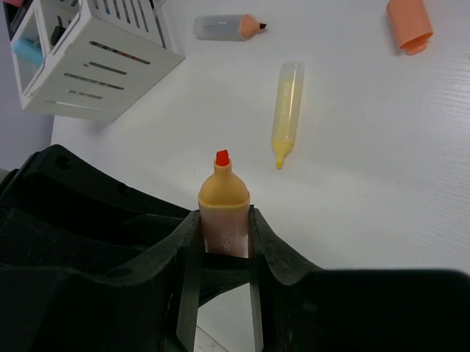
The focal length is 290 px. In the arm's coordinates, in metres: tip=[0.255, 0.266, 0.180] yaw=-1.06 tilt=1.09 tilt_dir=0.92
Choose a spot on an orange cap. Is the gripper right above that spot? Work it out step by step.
Orange cap: pixel (408, 15)
Spot straight below the gripper: (329, 207)
Error right in the picture ≈ 0.074 m
Error up in the picture ≈ 0.145 m
Picture right, in the arm's axes = (cos(yaw), sin(yaw)) = (cos(-1.06), sin(-1.06)) = (0.489, -0.872)
Picture up, in the arm's axes = (-sin(yaw), cos(yaw)) = (0.872, 0.489)
Move = error right × picture right + error up × picture up = 0.074 × (0.489, -0.872) + 0.145 × (0.872, 0.489) = (0.163, 0.006) m
New position = tip + move = (0.255, 0.266) + (0.163, 0.006) = (0.418, 0.272) m
Length of the move = √(0.163² + 0.006²) = 0.163 m
Lined up (within 0.02 m)? 0.163 ≥ 0.02, so no
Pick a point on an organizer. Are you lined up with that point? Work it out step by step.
Organizer: pixel (108, 58)
Spot straight below the gripper: (329, 207)
Error right in the picture ≈ -0.218 m
Error up in the picture ≈ 0.175 m
Picture right, in the arm's axes = (cos(yaw), sin(yaw)) = (cos(-1.06), sin(-1.06)) = (0.489, -0.872)
Picture up, in the arm's axes = (-sin(yaw), cos(yaw)) = (0.872, 0.489)
Move = error right × picture right + error up × picture up = -0.218 × (0.489, -0.872) + 0.175 × (0.872, 0.489) = (0.046, 0.276) m
New position = tip + move = (0.255, 0.266) + (0.046, 0.276) = (0.301, 0.542) m
Length of the move = √(0.046² + 0.276²) = 0.280 m
Lined up (within 0.02 m)? 0.280 ≥ 0.02, so no
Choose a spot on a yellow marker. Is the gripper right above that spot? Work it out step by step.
Yellow marker: pixel (291, 78)
Spot straight below the gripper: (329, 207)
Error right in the picture ≈ -0.026 m
Error up in the picture ≈ 0.125 m
Picture right, in the arm's axes = (cos(yaw), sin(yaw)) = (cos(-1.06), sin(-1.06)) = (0.489, -0.872)
Picture up, in the arm's axes = (-sin(yaw), cos(yaw)) = (0.872, 0.489)
Move = error right × picture right + error up × picture up = -0.026 × (0.489, -0.872) + 0.125 × (0.872, 0.489) = (0.096, 0.084) m
New position = tip + move = (0.255, 0.266) + (0.096, 0.084) = (0.351, 0.350) m
Length of the move = √(0.096² + 0.084²) = 0.128 m
Lined up (within 0.02 m)? 0.128 ≥ 0.02, so no
